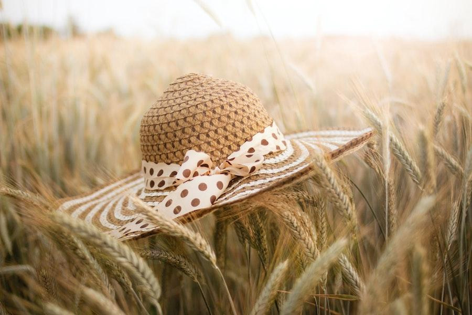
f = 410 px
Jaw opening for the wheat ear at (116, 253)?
0.6 inches

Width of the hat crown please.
6.5 inches

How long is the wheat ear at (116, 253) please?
4.8 inches

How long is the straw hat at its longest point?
16.8 inches

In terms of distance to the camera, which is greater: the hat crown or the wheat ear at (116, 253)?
The hat crown

